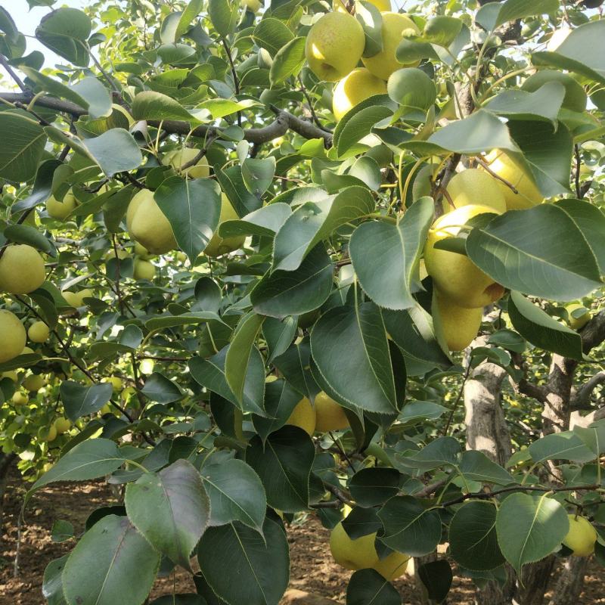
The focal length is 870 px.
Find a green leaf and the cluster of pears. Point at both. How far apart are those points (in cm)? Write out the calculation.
Green leaf: at (360, 358), depth ≈ 70.8 cm
Cluster of pears: at (459, 268), depth ≈ 69.2 cm
Gap in the image plane ≈ 10.6 cm
Depth gap = 70.8 − 69.2 = 1.6 cm
Total distance = √(gap in the image plane² + depth gap²) = √(10.6² + 1.6²) = 10.7 cm
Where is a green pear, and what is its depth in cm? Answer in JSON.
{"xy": [457, 265], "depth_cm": 69.3}
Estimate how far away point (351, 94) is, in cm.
98.9
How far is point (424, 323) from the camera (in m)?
0.727
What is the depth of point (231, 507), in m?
0.787
